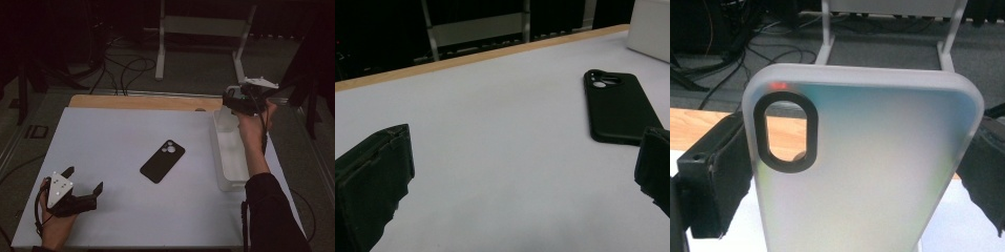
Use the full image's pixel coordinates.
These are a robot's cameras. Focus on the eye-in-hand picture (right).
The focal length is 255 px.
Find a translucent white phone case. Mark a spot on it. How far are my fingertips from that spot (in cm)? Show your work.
Where the fingertips would meet: pixel (847, 125), depth ≈ 11.2 cm
Translucent white phone case: pixel (861, 169), depth ≈ 8.2 cm
Forward = object depth - fingertip depth = 8.2 - 11.2 = -3.0 cm
Right of the fingertips ≈ 0.2 cm
Down from the fingertips ≈ 1.2 cm
Straight-line distance = √(forward² + right² + down²) = √((-3.0)² + 0.2² + 1.2²) = 3.2 cm
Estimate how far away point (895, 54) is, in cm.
164.5
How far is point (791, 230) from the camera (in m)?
0.10
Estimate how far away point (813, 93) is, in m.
0.07
